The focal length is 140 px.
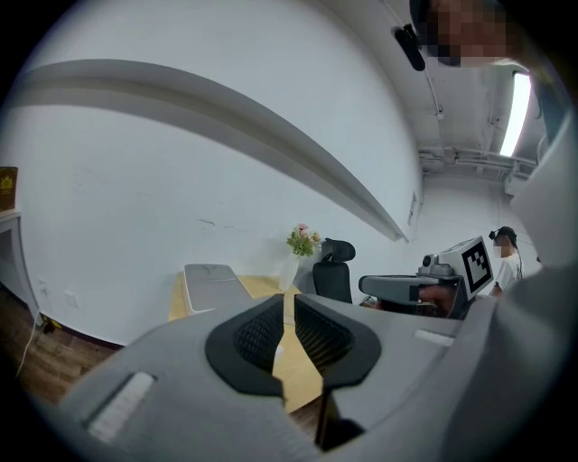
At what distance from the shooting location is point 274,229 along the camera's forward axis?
777 millimetres

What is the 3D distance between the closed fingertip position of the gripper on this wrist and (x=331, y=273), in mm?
948

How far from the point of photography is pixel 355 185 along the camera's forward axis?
96.3 centimetres

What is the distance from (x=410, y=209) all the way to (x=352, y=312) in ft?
9.440

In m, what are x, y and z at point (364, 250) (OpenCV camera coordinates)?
(0.875, 0.249, 1.484)

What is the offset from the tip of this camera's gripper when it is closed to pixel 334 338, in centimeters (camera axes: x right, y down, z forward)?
(1.5, 0.3, -5.3)

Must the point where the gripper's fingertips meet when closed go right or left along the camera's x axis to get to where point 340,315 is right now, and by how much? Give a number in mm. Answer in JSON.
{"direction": "right", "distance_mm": 18}

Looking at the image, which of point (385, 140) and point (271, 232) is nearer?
point (271, 232)

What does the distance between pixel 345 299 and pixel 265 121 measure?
1.313m

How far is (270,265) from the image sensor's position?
0.816 m

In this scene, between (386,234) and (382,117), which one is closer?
(382,117)

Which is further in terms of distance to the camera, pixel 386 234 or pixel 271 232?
pixel 386 234

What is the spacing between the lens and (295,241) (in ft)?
2.255

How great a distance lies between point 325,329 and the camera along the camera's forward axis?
2.52 inches

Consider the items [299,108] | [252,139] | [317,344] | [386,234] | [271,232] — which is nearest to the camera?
[317,344]

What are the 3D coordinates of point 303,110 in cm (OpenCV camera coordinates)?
(6.4, -56.9, 52.5)

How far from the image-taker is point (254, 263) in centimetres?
75.2

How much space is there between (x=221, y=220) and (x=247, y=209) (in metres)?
0.136

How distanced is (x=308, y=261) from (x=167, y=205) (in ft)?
2.998

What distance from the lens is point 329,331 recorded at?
0.061 m

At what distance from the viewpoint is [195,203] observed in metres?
0.529

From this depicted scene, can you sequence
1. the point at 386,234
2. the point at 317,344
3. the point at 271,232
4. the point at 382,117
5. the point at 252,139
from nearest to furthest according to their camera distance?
the point at 317,344 → the point at 252,139 → the point at 271,232 → the point at 382,117 → the point at 386,234

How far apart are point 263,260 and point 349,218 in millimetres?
835

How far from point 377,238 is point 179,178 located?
204.4 centimetres

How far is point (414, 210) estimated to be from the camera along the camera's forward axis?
2253mm

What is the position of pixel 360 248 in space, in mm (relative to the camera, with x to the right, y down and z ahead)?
(788, 216, 1417)

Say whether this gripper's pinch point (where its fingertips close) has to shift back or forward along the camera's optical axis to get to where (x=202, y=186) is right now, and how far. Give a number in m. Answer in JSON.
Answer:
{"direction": "forward", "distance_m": 0.419}
